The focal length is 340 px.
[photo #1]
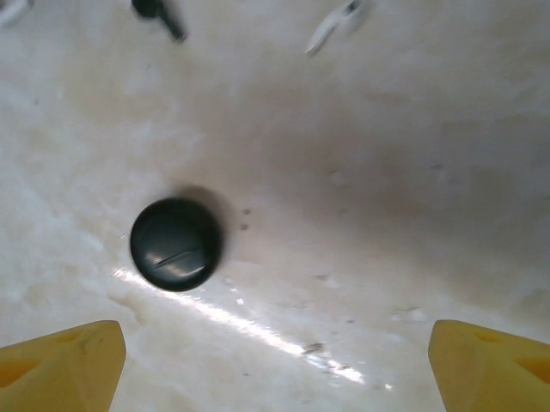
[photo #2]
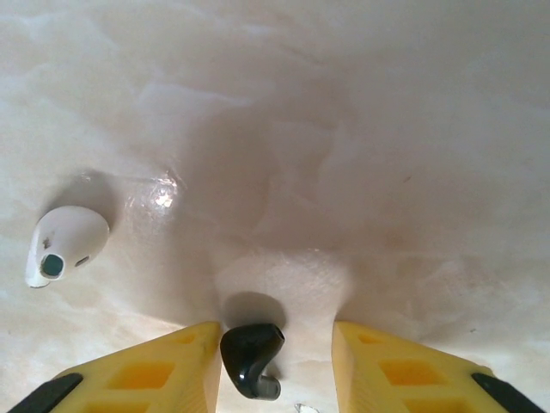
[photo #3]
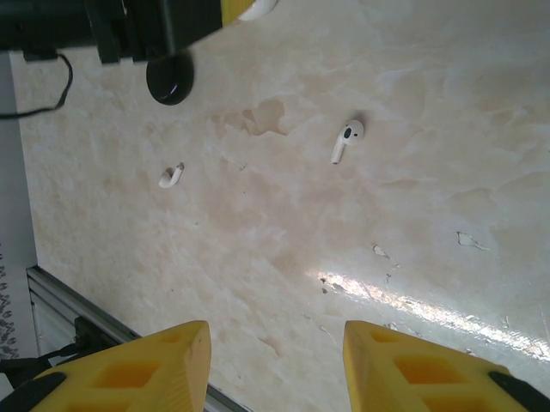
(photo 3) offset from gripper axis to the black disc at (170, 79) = left: 8.8 centimetres and up: 4.8 centimetres
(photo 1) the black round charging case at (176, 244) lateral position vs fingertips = left: 5.0 centimetres
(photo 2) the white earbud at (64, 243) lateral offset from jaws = left: 4.3 centimetres
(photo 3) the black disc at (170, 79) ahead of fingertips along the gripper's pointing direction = 23.7 centimetres
